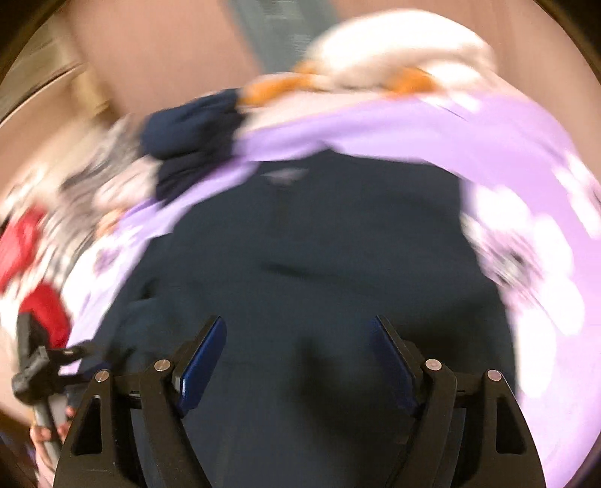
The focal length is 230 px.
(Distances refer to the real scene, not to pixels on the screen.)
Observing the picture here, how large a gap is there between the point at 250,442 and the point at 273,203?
0.31 metres

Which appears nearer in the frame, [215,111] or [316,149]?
[316,149]

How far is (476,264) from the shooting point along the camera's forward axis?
16.5cm

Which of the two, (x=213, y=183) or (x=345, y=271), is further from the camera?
(x=213, y=183)

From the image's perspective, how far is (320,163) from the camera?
0.35 metres

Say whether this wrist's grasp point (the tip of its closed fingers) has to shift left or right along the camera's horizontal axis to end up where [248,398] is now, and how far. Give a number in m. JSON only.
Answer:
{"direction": "left", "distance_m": 0.048}

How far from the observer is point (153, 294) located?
309 mm

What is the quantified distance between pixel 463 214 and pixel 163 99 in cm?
152.7

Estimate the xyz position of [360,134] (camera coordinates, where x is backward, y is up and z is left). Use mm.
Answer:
(-391, 238, -118)

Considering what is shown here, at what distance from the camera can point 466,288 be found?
158 mm

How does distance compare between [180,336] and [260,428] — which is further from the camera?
[180,336]

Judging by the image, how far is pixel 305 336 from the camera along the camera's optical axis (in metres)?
0.19

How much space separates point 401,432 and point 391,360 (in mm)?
102

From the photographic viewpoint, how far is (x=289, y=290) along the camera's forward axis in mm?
228

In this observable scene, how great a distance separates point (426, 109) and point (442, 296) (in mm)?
383

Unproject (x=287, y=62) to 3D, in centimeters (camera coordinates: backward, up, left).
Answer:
(-81.6, 93.6, 5.9)

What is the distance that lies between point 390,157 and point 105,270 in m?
0.75

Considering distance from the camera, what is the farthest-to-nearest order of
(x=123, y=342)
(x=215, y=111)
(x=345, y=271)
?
(x=215, y=111) → (x=123, y=342) → (x=345, y=271)

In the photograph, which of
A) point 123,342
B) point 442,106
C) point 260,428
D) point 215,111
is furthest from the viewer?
point 215,111

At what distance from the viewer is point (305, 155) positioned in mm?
383

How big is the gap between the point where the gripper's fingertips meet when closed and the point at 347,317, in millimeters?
75

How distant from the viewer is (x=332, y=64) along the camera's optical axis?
41.0 cm

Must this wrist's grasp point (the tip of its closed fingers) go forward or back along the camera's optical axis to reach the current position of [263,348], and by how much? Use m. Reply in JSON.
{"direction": "forward", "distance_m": 0.069}

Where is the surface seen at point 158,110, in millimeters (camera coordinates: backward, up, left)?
(-1006, 905, 872)

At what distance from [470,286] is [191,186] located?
58.1 centimetres

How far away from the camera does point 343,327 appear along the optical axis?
0.613ft

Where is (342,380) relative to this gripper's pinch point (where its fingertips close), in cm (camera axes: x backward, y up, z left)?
(-3.1, -5.9, -3.2)
